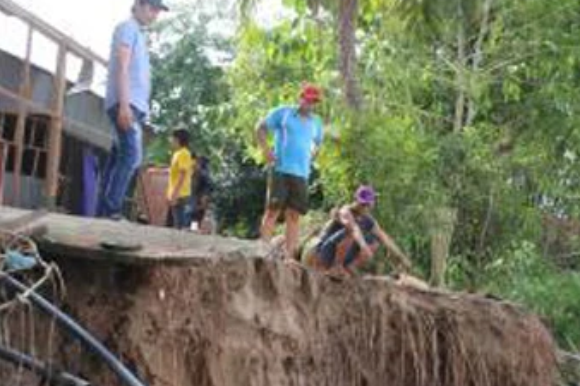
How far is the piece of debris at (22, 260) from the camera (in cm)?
535.7
